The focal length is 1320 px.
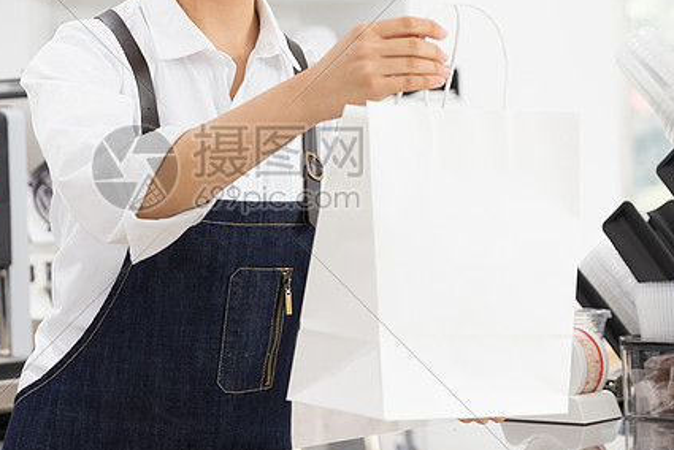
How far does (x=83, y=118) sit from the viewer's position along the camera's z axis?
1228mm

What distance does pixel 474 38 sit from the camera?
11.4 ft

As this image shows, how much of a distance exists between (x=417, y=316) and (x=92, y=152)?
1.08 feet

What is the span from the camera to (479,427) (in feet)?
5.03

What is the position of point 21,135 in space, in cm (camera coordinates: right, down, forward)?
(-62, -17, 254)

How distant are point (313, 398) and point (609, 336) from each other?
0.65 metres

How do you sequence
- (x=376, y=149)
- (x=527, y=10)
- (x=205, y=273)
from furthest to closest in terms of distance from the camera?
1. (x=527, y=10)
2. (x=205, y=273)
3. (x=376, y=149)

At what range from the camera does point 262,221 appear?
4.73 ft

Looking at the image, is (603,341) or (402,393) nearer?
(402,393)

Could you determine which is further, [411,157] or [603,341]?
[603,341]

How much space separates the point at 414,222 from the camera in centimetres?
114

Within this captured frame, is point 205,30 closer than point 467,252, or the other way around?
point 467,252

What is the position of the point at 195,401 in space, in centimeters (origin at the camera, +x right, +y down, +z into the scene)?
(-15, 19, 143)

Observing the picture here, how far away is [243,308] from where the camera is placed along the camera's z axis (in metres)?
1.44

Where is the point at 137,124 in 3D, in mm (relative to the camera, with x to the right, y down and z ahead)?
(-207, -104, 1358)

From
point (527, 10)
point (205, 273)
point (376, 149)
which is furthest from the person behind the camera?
point (527, 10)

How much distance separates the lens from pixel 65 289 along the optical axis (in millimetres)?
1434

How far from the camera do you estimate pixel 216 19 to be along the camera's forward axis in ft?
4.90

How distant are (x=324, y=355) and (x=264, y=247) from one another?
28 centimetres

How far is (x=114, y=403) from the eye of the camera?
1.43 meters

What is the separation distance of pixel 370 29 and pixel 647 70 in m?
0.56

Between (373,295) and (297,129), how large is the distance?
6.3 inches

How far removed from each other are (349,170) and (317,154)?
37cm
